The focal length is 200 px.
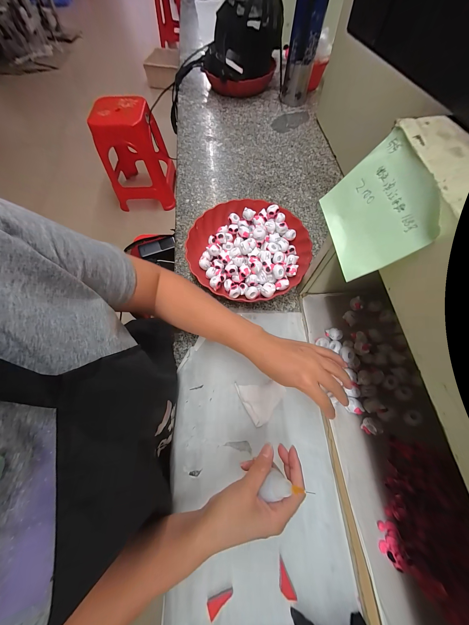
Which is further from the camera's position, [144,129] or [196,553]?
[144,129]

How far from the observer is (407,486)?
0.894 ft

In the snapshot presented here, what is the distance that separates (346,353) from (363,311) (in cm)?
10.1

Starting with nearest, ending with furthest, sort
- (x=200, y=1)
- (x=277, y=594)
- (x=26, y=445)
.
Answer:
(x=26, y=445) < (x=277, y=594) < (x=200, y=1)

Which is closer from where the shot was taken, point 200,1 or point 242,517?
point 242,517

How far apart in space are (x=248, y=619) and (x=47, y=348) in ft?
1.275

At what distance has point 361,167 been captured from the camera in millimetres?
174

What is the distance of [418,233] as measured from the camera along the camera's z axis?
0.138 metres

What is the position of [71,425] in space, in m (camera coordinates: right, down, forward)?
(-0.123, 0.086, 0.154)

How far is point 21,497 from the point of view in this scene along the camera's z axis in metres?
0.136

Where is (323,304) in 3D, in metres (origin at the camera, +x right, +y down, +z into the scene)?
(0.164, -0.015, 0.373)

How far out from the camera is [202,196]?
0.525 m

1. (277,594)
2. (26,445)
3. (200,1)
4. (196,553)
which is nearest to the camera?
(26,445)

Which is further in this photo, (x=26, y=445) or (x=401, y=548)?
(x=401, y=548)

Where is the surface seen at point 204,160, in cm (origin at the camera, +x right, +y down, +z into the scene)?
(-8.6, -43.6, 58.2)

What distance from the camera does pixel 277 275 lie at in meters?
0.375

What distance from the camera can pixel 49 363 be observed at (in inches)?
5.99

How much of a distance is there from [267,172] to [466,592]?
79.5 centimetres

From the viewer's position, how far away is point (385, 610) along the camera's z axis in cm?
23.3

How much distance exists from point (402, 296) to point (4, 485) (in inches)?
11.93

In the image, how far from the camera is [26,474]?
13.8 centimetres

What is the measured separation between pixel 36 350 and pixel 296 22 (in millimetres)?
909

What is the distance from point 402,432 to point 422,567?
0.463 ft
